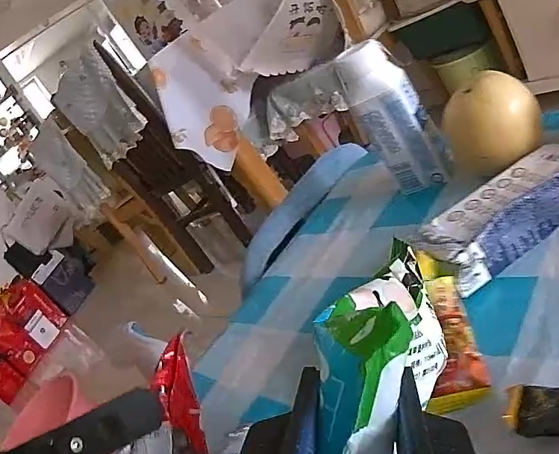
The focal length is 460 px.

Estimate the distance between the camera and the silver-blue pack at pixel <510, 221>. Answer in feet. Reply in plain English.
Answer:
0.8ft or so.
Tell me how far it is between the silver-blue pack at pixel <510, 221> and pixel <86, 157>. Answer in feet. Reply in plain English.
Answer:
About 5.4ft.
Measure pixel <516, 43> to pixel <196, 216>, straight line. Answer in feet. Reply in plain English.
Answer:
I get 4.0ft.
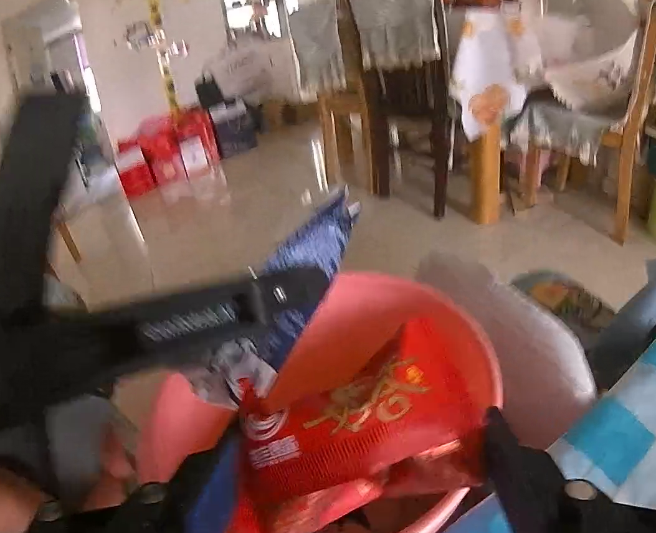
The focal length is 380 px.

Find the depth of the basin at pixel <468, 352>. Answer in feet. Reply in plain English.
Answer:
Close to 0.7ft.
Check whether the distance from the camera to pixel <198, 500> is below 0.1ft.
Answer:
No.
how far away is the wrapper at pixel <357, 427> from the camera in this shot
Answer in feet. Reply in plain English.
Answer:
It's about 0.3ft away.
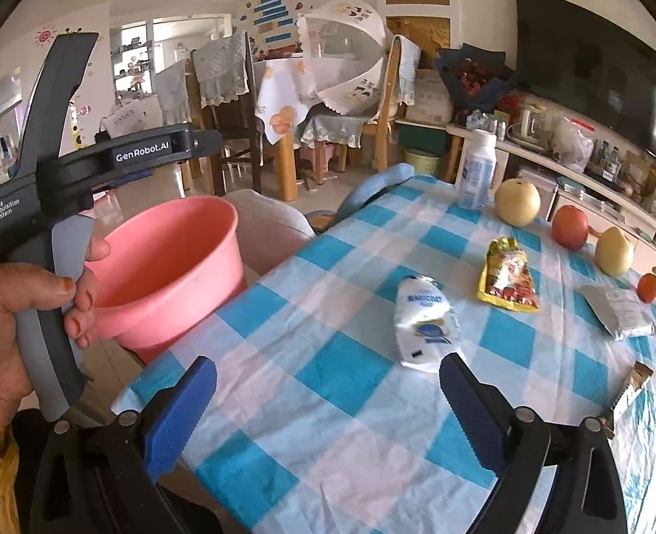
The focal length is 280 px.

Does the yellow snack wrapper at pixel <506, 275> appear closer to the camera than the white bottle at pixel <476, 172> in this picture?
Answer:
Yes.
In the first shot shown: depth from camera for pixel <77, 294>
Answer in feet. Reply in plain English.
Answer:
The depth is 9.9ft.
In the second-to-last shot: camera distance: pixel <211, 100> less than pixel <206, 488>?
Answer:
No.
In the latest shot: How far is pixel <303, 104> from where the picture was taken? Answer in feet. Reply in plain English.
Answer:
It's about 3.8ft away.
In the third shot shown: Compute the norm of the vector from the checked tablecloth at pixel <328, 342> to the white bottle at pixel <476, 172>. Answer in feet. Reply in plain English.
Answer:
That's roughly 1.1ft.
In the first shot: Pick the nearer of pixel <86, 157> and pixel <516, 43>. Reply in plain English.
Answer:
Pixel <516, 43>, I think.
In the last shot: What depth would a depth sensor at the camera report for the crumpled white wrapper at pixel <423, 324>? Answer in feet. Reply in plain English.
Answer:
Depth: 0.7ft.
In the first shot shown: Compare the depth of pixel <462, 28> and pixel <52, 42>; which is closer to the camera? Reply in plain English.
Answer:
Pixel <462, 28> sits closer.
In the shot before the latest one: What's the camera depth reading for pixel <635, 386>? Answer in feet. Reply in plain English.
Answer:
0.7ft, roughly.
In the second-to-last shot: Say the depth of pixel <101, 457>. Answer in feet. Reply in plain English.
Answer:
Close to 0.4ft.
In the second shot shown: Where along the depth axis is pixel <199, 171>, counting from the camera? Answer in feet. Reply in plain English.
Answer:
It's roughly 8.8ft from the lens.
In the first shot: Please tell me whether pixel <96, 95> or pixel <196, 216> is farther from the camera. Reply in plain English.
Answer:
Pixel <196, 216> is deeper.
